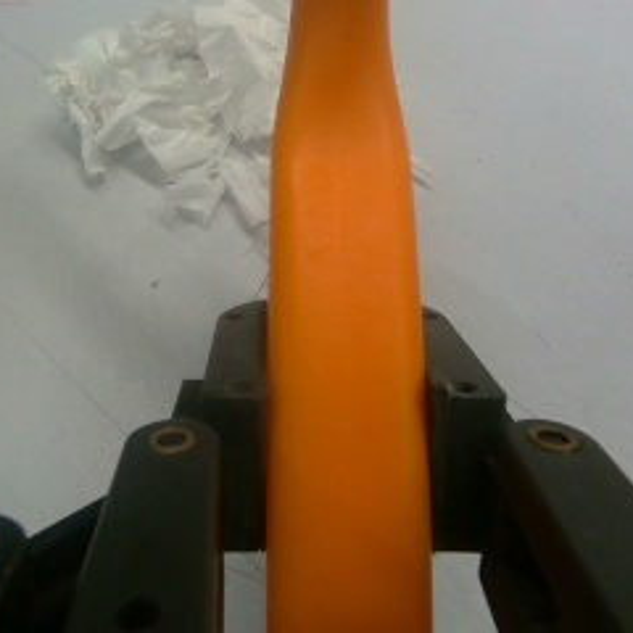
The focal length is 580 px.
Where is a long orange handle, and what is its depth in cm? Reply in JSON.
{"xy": [349, 536], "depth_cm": 7.3}
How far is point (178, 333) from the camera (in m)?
0.203
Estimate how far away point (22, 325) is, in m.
0.206
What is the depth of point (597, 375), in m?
0.191
